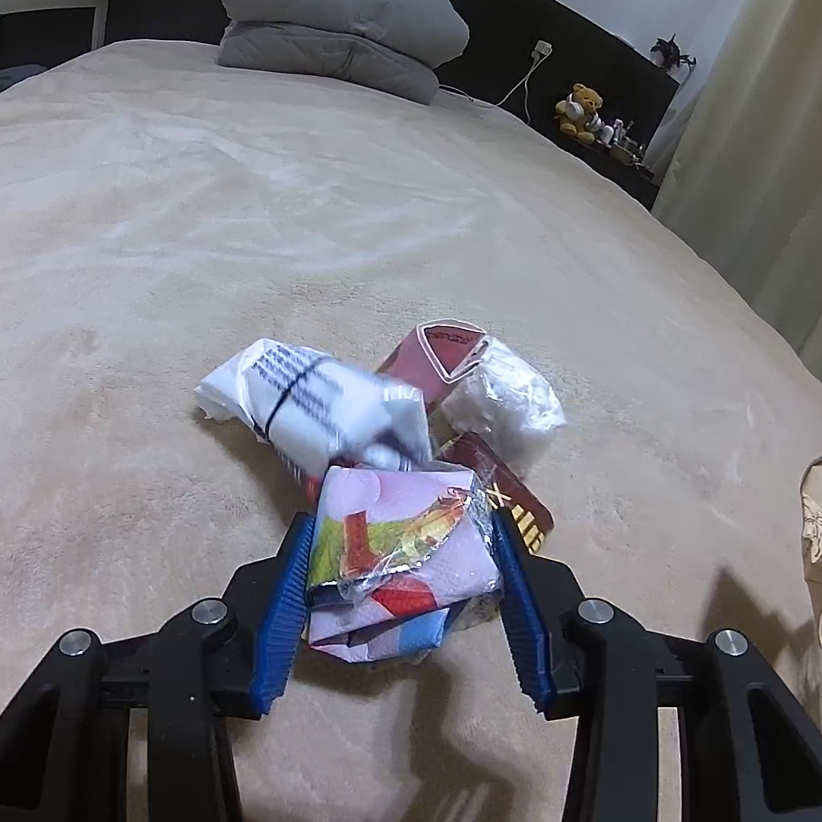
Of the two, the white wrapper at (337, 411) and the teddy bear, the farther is the teddy bear.
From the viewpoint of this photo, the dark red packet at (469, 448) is 7 inches away.
